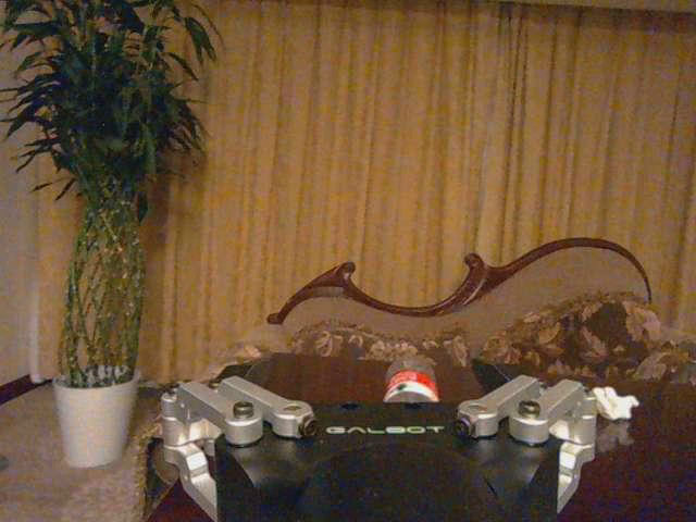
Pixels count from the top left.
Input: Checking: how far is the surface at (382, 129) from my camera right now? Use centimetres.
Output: Roughly 234.4 cm
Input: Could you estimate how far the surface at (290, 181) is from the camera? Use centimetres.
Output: Roughly 237.2 cm
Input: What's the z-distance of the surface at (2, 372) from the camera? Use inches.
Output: Roughly 88.2 in
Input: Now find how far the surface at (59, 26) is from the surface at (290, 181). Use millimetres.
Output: Roughly 1176 mm
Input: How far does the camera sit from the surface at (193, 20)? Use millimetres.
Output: Roughly 1828 mm
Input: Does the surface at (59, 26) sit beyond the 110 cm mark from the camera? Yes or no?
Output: Yes
